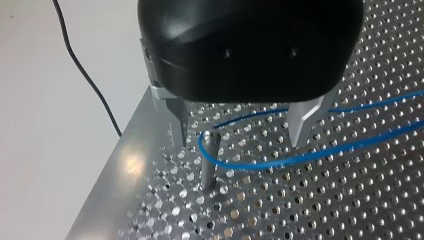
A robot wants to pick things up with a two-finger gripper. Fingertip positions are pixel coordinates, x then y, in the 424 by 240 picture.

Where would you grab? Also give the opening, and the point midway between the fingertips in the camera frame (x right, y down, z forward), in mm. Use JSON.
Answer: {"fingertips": [[168, 143], [248, 159]], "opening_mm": 59, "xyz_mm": [-5, 16, 218]}

